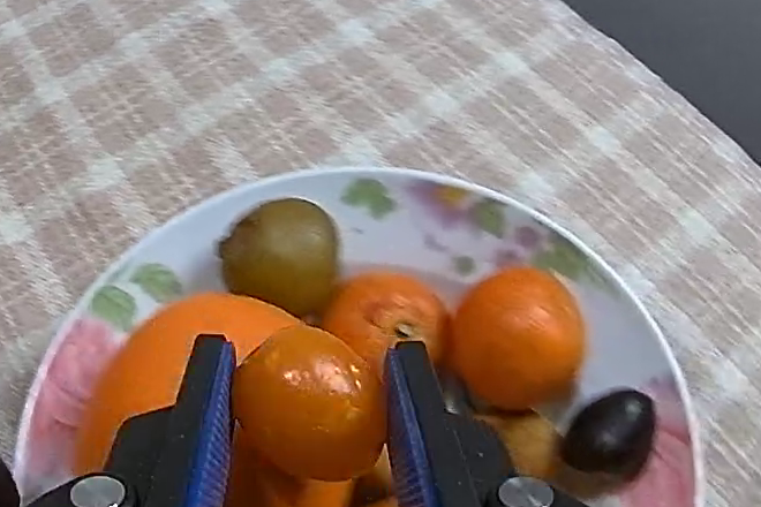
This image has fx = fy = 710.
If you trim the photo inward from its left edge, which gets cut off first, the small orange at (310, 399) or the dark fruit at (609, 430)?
the small orange
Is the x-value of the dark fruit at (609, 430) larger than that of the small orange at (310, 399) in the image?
yes
